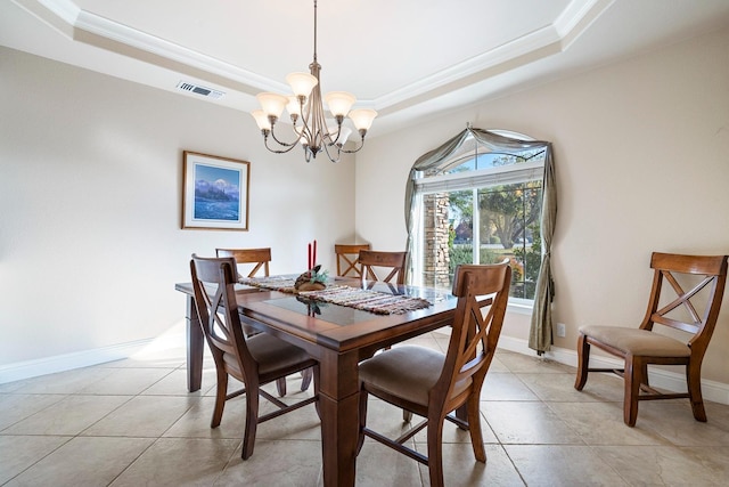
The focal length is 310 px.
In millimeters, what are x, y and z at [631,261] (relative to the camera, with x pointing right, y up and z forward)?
(2068, -141, 2404)

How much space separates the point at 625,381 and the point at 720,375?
2.84 feet

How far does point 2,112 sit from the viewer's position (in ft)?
7.54

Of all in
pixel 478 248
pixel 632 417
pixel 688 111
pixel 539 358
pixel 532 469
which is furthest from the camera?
pixel 478 248

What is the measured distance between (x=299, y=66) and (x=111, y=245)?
233 centimetres

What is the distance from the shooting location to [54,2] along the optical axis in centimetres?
207

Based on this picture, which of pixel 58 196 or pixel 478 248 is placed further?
pixel 478 248

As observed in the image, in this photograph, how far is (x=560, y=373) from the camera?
2521mm

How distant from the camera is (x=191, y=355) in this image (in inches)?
84.9

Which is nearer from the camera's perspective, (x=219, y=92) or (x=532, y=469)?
(x=532, y=469)

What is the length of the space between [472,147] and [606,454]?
2.81 meters

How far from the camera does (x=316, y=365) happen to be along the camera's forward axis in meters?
1.67

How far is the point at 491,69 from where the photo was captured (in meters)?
2.74

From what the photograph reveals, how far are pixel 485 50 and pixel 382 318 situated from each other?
252 centimetres

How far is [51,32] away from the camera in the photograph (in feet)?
7.11

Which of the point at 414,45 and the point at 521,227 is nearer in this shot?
the point at 414,45

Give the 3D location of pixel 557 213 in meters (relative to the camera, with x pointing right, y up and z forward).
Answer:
(1.71, 0.26, 2.76)

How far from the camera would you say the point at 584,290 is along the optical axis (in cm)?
263

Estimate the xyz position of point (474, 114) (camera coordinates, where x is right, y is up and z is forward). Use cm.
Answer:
(116, 136, 328)

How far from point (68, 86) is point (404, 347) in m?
3.32

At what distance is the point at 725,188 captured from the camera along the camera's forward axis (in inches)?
81.4

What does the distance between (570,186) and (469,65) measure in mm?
1388

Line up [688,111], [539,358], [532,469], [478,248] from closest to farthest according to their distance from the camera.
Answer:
1. [532,469]
2. [688,111]
3. [539,358]
4. [478,248]
